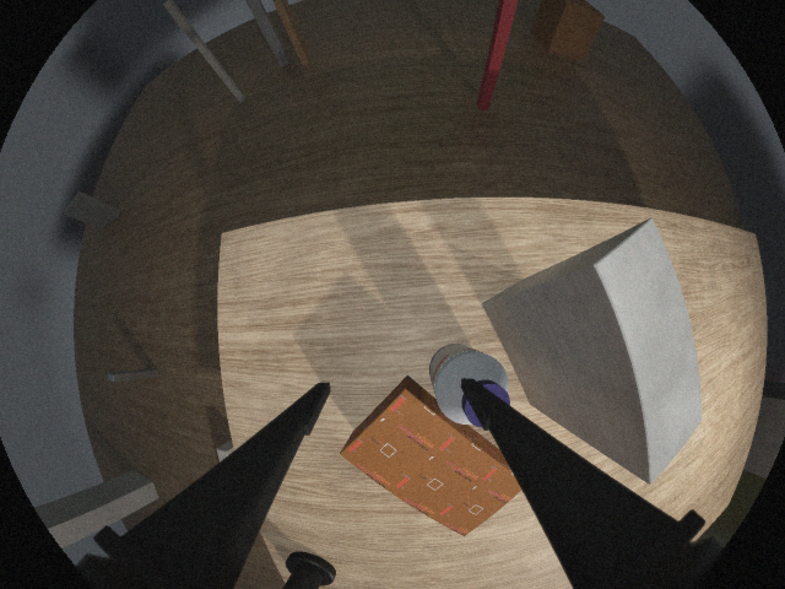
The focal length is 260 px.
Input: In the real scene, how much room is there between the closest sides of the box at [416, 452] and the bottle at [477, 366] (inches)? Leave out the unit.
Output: 0.4
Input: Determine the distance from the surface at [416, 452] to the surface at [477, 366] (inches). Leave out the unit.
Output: 4.5
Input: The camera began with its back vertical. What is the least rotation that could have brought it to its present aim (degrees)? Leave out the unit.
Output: 82
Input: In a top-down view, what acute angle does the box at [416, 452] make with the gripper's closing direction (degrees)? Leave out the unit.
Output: 43
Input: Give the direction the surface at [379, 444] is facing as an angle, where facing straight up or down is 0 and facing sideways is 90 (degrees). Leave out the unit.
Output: 0
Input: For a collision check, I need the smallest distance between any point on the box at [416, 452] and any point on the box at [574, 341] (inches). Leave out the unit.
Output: 2.7
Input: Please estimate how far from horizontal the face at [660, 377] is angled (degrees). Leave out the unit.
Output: 0
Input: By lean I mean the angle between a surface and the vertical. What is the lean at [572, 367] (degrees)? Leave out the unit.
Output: 0
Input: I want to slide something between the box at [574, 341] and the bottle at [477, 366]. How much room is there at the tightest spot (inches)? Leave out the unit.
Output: 1.3
